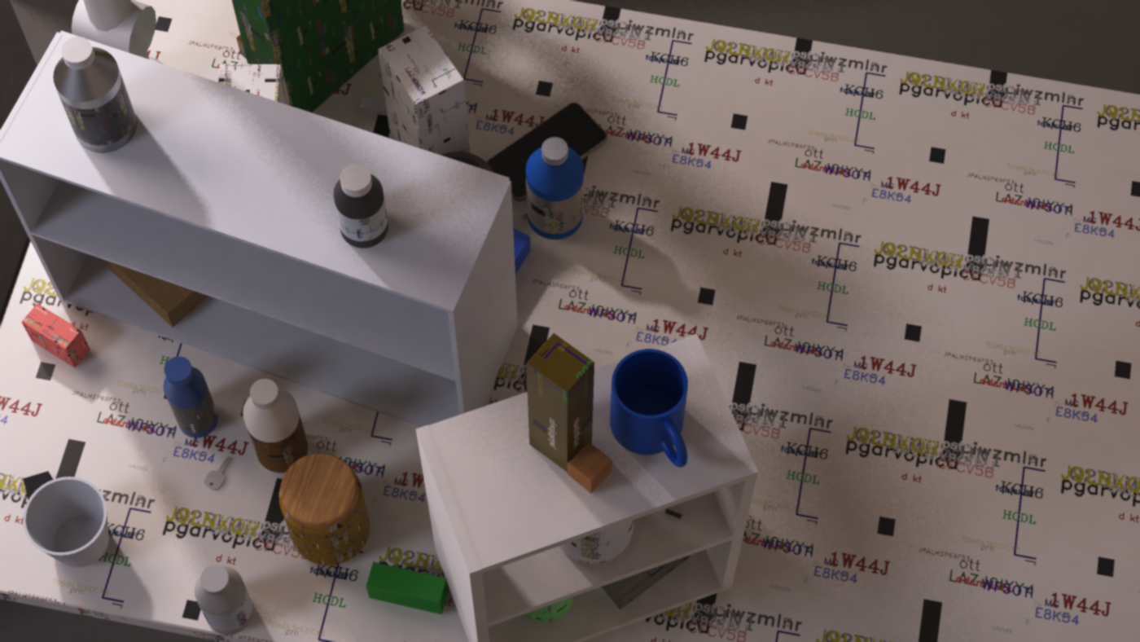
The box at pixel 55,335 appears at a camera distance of 2.37 m.
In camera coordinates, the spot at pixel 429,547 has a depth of 2.31 m.
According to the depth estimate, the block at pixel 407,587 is 2.25 m from the camera.
